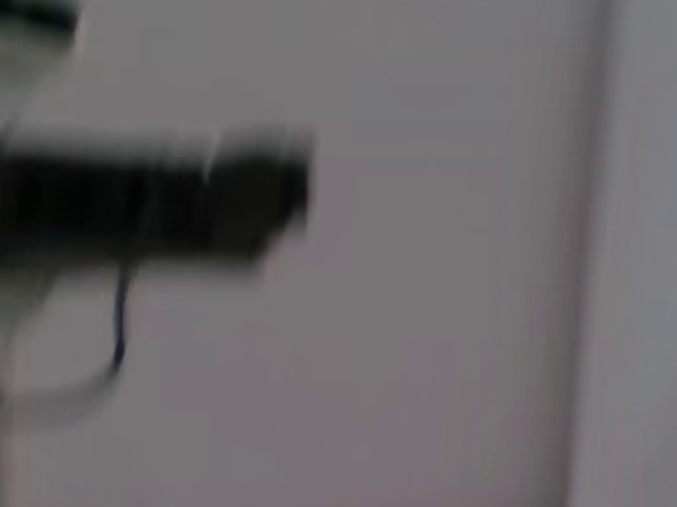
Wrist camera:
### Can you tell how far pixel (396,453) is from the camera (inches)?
37.5 inches.

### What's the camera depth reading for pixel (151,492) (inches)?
35.2 inches.

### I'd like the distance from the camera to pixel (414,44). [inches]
34.8 inches.

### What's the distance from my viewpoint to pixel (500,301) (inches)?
37.5 inches.

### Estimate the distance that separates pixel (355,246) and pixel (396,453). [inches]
6.1 inches.

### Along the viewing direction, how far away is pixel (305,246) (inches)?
35.1 inches.

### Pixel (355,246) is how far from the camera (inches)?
35.6 inches.

